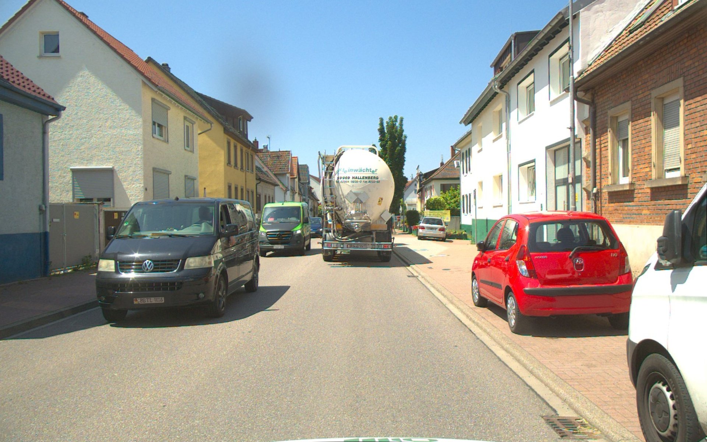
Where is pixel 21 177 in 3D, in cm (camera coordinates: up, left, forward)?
(94, 834, 1466)

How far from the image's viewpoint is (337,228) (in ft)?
64.6

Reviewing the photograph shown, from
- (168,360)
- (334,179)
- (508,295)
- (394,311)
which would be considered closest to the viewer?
(168,360)

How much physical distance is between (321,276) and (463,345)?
357 inches

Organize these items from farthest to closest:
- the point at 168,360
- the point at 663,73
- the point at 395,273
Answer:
the point at 395,273, the point at 663,73, the point at 168,360

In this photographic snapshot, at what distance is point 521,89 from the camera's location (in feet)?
70.7

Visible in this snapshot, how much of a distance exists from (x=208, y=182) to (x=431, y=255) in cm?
1893

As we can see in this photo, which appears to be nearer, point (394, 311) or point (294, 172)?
point (394, 311)

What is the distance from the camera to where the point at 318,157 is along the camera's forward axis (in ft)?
62.8

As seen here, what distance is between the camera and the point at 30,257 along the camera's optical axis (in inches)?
591

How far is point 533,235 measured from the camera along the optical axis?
31.4ft

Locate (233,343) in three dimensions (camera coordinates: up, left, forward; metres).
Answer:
(-1.49, 1.56, 7.41)

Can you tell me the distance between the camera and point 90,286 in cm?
1400

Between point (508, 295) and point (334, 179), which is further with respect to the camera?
point (334, 179)

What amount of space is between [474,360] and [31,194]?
42.6ft

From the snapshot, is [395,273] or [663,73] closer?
[663,73]

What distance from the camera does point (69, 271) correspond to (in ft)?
58.3

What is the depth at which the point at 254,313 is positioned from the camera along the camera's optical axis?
9.87 metres

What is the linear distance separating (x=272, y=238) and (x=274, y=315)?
16550 millimetres

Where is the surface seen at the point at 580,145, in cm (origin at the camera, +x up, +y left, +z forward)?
(158, -512, 1375)

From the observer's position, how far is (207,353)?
22.8 ft

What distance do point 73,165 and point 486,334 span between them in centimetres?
2034

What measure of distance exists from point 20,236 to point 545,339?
42.2 feet
